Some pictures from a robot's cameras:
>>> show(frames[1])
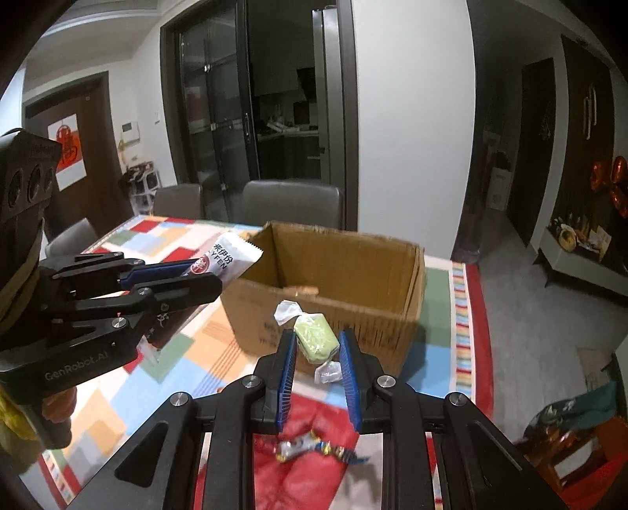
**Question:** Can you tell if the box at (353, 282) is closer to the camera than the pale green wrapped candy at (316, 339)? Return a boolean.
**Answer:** False

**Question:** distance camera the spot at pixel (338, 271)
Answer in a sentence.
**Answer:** The spot at pixel (338, 271) has a depth from the camera of 37.5 cm.

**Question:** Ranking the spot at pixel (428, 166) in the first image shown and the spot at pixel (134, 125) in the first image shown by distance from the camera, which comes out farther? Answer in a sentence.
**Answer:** Out of the spot at pixel (428, 166) in the first image shown and the spot at pixel (134, 125) in the first image shown, the one further from the camera is the spot at pixel (134, 125) in the first image shown.

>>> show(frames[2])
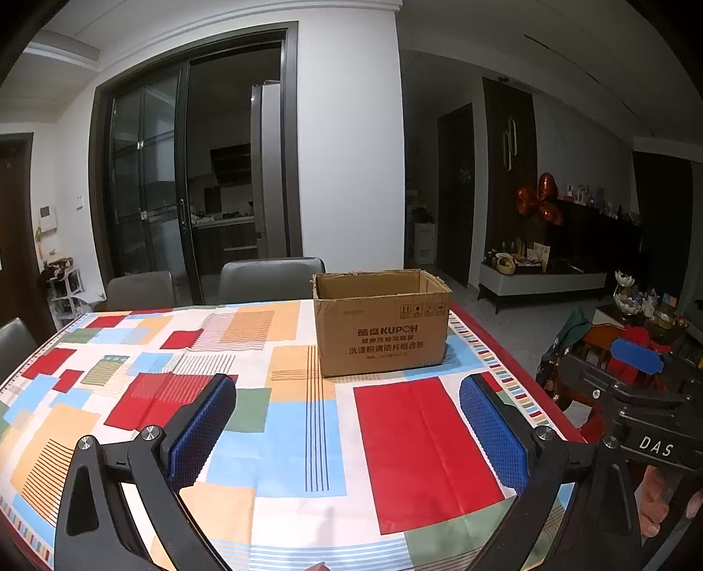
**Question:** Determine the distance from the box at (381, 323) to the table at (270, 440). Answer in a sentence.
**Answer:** In the real scene, the box at (381, 323) and the table at (270, 440) are separated by 25.6 cm, point to point.

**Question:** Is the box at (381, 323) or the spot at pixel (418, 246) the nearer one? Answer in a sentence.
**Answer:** The box at (381, 323) and the spot at pixel (418, 246) differ in depth, and the closer of them is the box at (381, 323).

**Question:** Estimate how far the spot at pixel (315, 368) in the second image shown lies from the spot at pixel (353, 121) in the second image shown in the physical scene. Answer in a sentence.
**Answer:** Measured point to point, the spot at pixel (353, 121) in the second image shown and the spot at pixel (315, 368) in the second image shown are 135.1 cm apart.

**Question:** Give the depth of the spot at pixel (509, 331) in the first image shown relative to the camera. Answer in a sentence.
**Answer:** In camera coordinates, the spot at pixel (509, 331) in the first image shown has a depth of 112.9 cm.

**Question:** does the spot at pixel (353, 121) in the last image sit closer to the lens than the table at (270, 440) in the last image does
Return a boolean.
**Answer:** False

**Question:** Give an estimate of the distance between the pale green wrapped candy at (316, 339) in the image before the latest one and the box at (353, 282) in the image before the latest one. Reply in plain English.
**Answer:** Straight-line distance, the pale green wrapped candy at (316, 339) in the image before the latest one to the box at (353, 282) in the image before the latest one: 26.5 cm.

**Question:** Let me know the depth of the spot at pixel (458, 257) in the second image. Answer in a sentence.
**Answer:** From the lens, the spot at pixel (458, 257) in the second image is about 310.8 cm away.

